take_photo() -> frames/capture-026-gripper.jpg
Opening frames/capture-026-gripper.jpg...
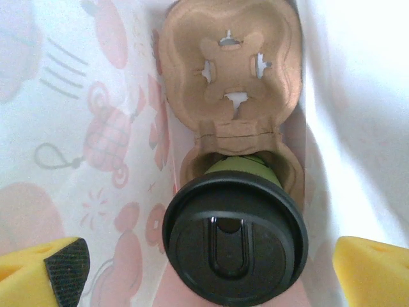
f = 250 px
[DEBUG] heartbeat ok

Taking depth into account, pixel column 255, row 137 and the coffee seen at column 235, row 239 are 3.6 inches apart.
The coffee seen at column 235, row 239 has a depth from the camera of 5.4 inches.
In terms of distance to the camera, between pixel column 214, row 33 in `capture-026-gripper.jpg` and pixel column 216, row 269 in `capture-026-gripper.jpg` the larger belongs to pixel column 214, row 33 in `capture-026-gripper.jpg`.
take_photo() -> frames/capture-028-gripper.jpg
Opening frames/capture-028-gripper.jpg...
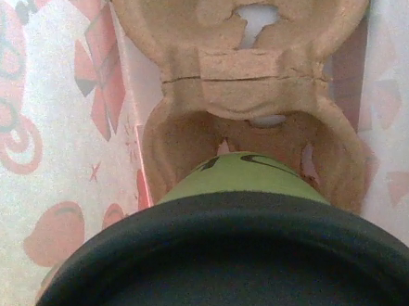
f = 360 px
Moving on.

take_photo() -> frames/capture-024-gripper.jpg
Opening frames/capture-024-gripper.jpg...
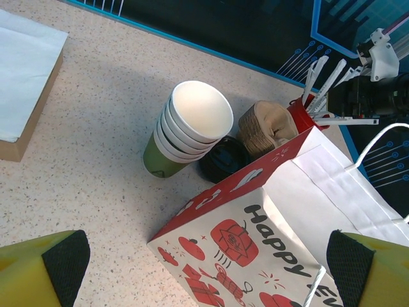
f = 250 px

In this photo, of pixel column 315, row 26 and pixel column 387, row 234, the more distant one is pixel column 315, row 26.
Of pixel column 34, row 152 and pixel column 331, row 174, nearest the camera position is pixel column 331, row 174.
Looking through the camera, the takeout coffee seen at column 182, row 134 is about 11.9 inches away.
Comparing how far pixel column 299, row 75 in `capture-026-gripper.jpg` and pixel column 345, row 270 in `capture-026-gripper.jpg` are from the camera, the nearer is pixel column 345, row 270 in `capture-026-gripper.jpg`.
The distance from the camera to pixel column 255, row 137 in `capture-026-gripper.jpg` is 7.9 inches.
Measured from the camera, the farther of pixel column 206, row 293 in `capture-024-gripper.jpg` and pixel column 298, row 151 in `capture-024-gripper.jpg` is pixel column 206, row 293 in `capture-024-gripper.jpg`.
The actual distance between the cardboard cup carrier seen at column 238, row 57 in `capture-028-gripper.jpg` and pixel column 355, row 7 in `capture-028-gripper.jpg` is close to 2.0 inches.
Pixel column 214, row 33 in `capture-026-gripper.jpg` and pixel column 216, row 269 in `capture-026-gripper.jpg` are 6.8 inches apart.
